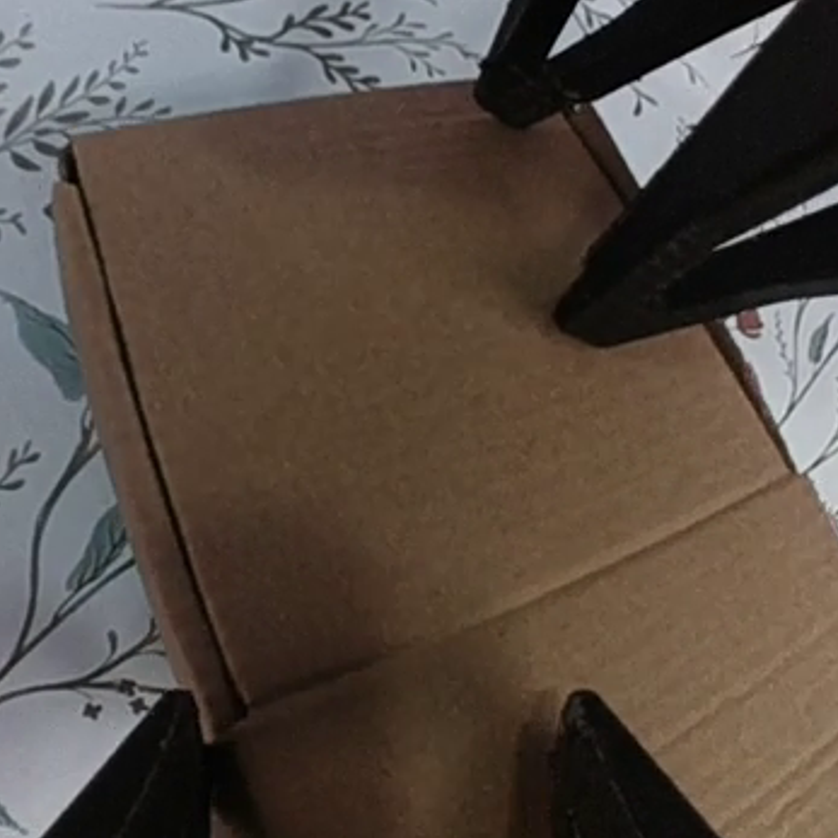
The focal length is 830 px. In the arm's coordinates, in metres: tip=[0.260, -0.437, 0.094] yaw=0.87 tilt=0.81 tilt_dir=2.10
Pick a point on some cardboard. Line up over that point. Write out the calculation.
Cardboard: pixel (421, 515)
Spot straight below the gripper: (381, 737)
Gap right in the image: about 0.009 m
Gap up in the image: about 0.030 m
Image right, in the arm's axes = (cos(yaw), sin(yaw)) = (cos(0.87), sin(0.87)) = (0.645, 0.764)
Image up, in the arm's axes = (-sin(yaw), cos(yaw)) = (-0.764, 0.645)
Move = gap right * image right + gap up * image up = 0.009 * (0.645, 0.764) + 0.030 * (-0.764, 0.645) = (-0.017, 0.026) m
Goal = tip + move = (0.260, -0.437) + (-0.017, 0.026) = (0.243, -0.411) m
Distance to move = sqrt((-0.017)^2 + 0.026^2) = 0.031 m
Already lined up (within 0.02 m)? 0.031 >= 0.02, so no
